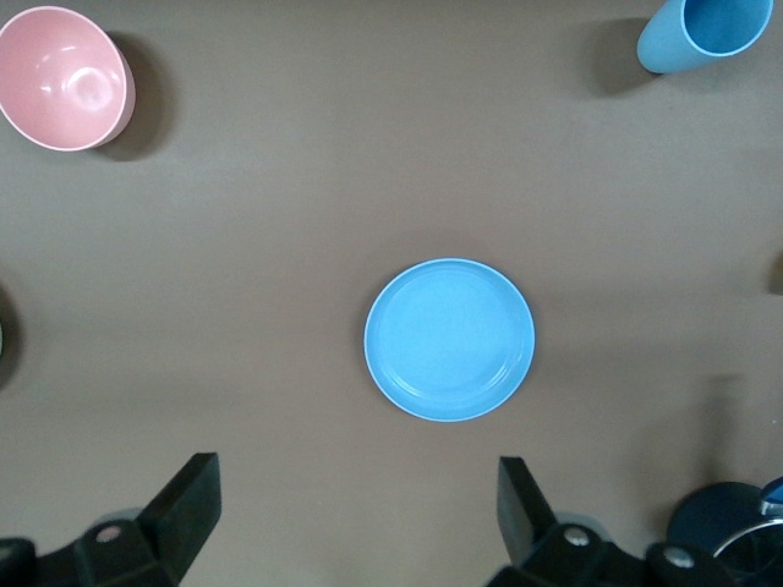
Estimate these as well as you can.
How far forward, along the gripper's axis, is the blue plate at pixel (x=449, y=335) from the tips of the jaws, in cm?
40.1 centimeters

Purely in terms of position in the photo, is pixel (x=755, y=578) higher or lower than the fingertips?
lower

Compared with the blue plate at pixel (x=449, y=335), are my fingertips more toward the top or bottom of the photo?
bottom

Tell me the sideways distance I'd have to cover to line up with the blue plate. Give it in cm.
8.0 centimeters right

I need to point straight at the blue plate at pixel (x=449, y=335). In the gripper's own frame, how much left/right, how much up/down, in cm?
8.0 centimeters right, then 3.5 centimeters down

